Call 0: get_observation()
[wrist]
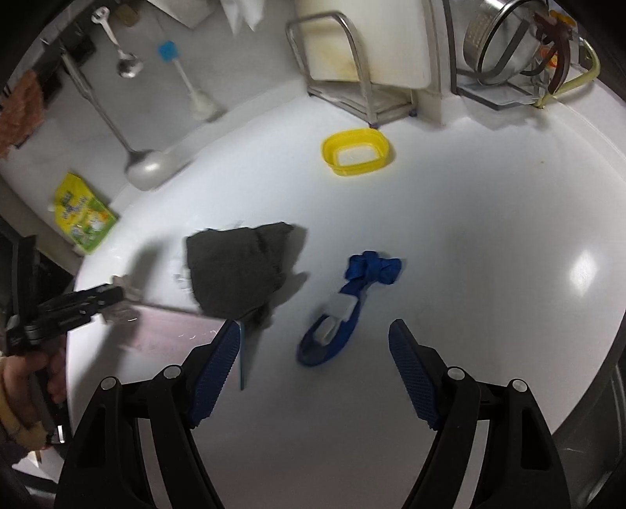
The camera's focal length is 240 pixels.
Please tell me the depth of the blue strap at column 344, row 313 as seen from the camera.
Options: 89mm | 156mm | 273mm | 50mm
156mm
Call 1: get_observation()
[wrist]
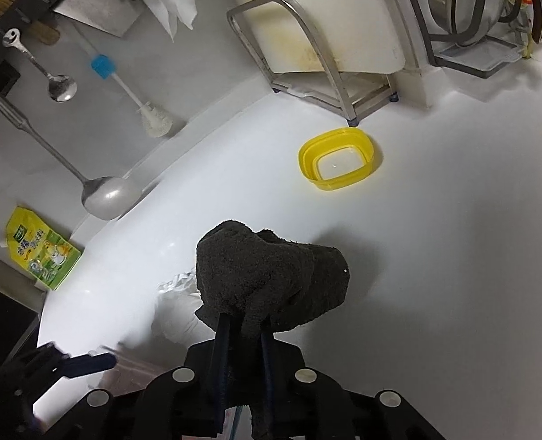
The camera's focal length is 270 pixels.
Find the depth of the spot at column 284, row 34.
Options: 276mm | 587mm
276mm
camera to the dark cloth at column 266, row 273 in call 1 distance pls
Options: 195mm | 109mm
109mm
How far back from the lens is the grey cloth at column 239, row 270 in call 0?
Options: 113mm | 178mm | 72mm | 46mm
178mm
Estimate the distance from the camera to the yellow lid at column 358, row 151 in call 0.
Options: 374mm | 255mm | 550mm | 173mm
255mm
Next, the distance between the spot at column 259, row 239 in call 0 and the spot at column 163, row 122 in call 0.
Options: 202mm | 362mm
362mm
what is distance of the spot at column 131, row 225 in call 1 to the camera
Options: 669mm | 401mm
401mm
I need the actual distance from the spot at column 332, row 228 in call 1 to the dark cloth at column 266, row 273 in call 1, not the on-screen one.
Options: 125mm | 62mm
125mm
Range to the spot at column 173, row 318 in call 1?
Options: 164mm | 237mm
237mm
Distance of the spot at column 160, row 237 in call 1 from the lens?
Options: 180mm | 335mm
335mm
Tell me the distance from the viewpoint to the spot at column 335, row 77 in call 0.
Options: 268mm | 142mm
268mm
